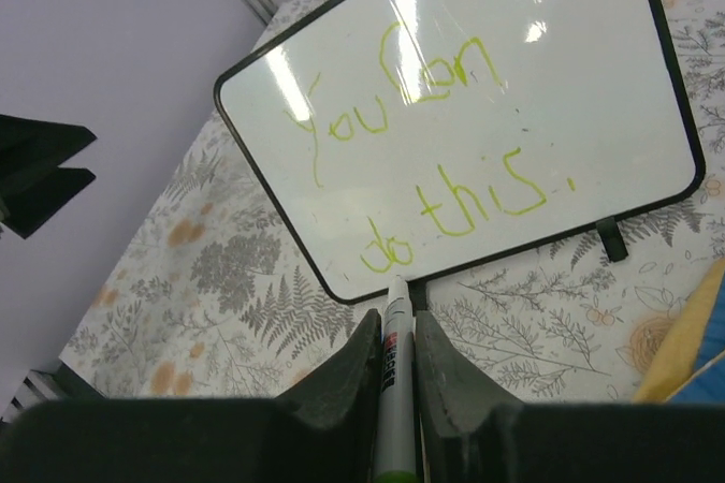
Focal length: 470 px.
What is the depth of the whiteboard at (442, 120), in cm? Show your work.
Real size ≈ 29.9 cm
Edges: (260, 177), (672, 49)
Size in the image = √((672 - 260)² + (177 - 49)²) = 431 px
Distance = focal length · real size / size in the image = 470 · 29.9 / 431 = 32.6 cm
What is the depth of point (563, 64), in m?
0.279
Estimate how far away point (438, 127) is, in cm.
32.0
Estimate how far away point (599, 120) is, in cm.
28.7
